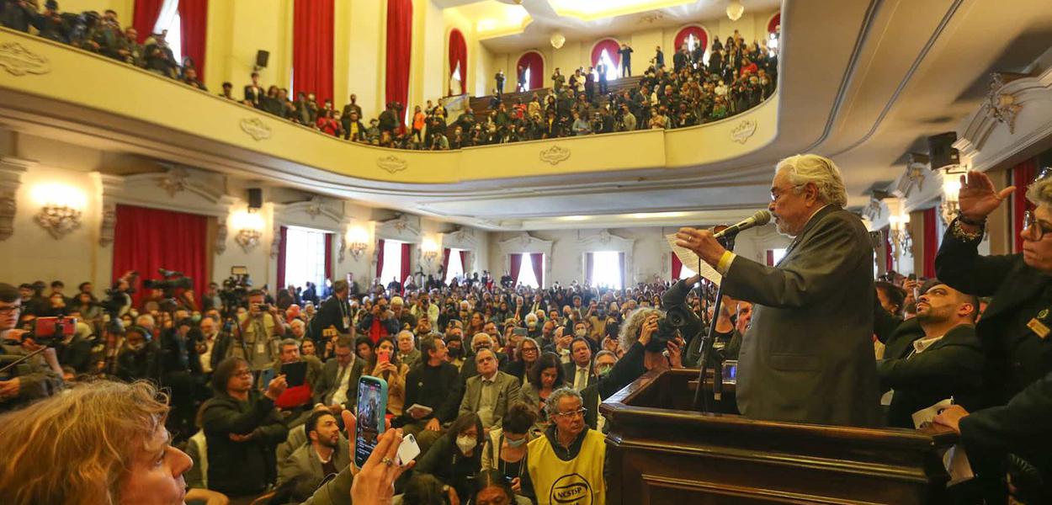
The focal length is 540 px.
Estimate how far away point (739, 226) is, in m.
1.39
